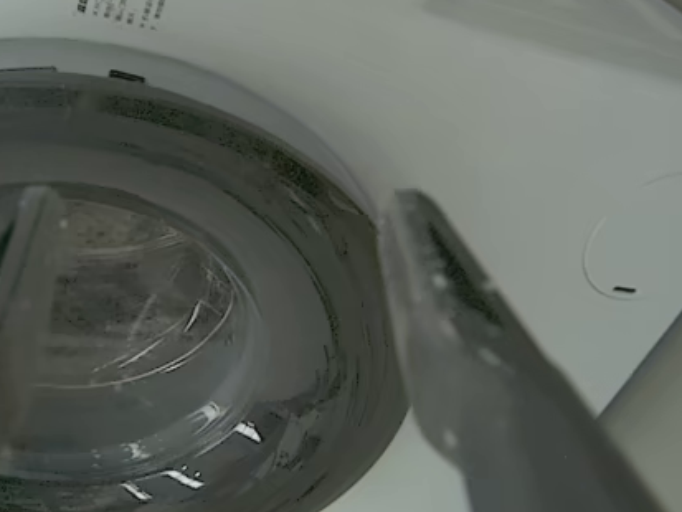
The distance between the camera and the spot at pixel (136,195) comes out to forty-seven centimetres.
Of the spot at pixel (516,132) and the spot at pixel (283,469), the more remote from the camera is the spot at pixel (283,469).
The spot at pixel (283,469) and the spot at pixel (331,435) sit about six centimetres from each other.
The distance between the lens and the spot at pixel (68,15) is forty-three centimetres.
